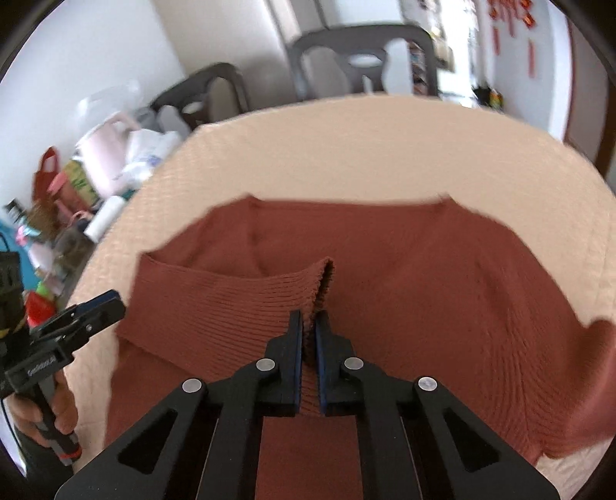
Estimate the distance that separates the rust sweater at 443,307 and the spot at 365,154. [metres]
Looks like 0.196 meters.

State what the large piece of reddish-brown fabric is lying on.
On a light tan tabletop.

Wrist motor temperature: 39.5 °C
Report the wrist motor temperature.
The wrist motor temperature is 39.5 °C.

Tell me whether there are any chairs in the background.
Yes, there are dark chairs in the background.

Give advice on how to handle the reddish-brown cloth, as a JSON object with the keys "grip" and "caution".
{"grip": "pinch a raised fold or an edge gently", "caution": "lift slowly so the fabric does not snag or bunch up"}

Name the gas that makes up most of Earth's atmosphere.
Nitrogen makes up most of Earth's atmosphere.

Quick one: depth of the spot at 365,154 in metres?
Roughly 0.250 meters from the viewpoint.

